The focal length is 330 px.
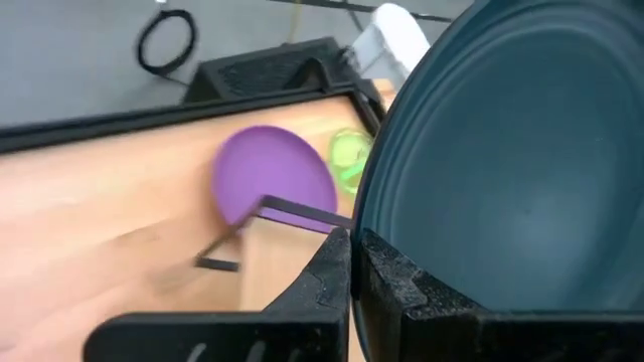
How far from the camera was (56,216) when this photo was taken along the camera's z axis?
321mm

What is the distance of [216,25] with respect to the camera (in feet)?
5.716

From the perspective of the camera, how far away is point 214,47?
1680 mm

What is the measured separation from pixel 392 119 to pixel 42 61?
1534mm

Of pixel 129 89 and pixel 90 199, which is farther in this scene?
pixel 129 89

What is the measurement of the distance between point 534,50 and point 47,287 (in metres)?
0.408

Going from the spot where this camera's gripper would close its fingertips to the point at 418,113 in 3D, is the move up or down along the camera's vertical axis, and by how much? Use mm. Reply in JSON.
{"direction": "up", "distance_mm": 45}

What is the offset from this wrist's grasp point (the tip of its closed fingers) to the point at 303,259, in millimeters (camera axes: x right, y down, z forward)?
(-30, 51, 193)

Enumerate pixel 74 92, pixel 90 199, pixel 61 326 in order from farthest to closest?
pixel 74 92, pixel 90 199, pixel 61 326

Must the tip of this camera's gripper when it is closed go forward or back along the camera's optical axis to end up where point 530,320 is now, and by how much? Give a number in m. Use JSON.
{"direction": "back", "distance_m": 0.075}

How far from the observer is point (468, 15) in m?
0.109

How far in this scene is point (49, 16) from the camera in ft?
4.044

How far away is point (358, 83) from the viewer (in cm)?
67.2

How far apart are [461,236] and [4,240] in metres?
0.381

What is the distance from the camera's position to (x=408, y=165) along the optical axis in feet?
0.410

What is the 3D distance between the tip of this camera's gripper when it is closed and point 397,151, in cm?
3.6

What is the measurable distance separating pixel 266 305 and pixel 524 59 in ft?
0.779

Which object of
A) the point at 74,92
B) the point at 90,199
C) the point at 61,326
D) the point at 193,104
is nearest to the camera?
the point at 61,326

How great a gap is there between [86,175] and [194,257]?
0.146m

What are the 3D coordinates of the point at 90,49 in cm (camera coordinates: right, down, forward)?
(-93.2, -53.4, 128.0)

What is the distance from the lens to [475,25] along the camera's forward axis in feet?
0.377

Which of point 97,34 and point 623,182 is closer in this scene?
point 623,182

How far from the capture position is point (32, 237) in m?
0.304

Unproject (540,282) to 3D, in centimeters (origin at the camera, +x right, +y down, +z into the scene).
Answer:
(10.9, 4.9, 16.2)

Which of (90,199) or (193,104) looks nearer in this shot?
(90,199)

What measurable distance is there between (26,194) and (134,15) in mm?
1493

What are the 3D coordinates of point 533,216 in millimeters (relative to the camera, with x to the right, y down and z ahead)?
(101, 16, 156)
